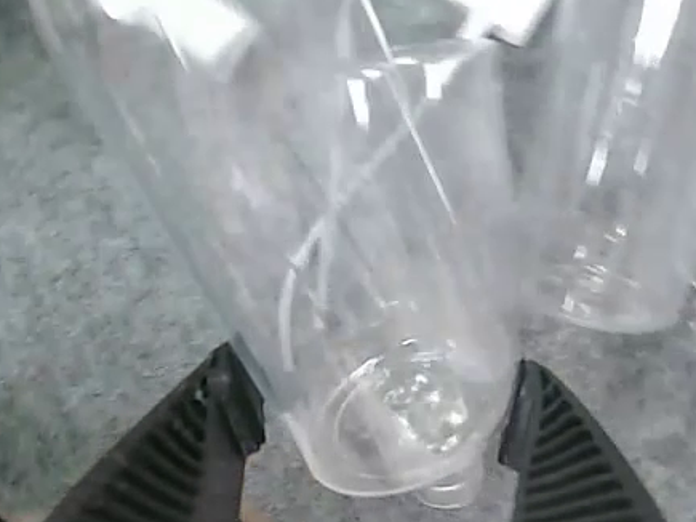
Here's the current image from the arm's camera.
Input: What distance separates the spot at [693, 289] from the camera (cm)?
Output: 19.8 centimeters
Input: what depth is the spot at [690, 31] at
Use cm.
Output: 18.7 centimeters
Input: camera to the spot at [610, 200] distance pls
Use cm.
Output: 19.3 centimeters
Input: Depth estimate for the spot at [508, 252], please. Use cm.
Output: 19.2 centimeters
